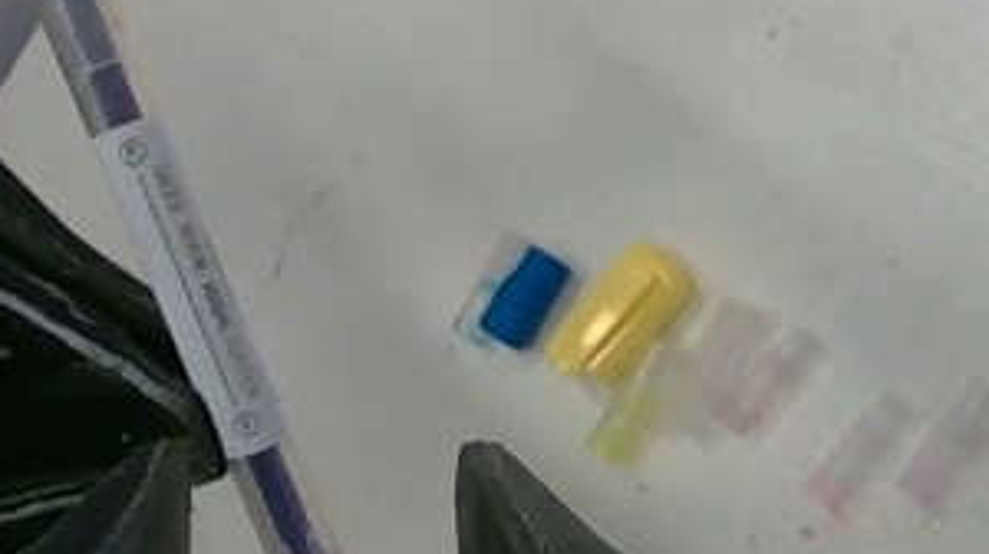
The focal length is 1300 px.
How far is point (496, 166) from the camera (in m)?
0.442
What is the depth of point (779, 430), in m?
0.346
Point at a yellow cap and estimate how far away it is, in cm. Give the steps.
Location: (631, 305)
Edges: (574, 374), (671, 254)
Size in the image = sqrt((671 - 574)**2 + (374 - 254)**2) = 154 px
Real size ~ 4.5 cm
Depth = focal length * real size / size in the image = 1300 * 4.5 / 154 = 38.0 cm
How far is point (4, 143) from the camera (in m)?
0.684
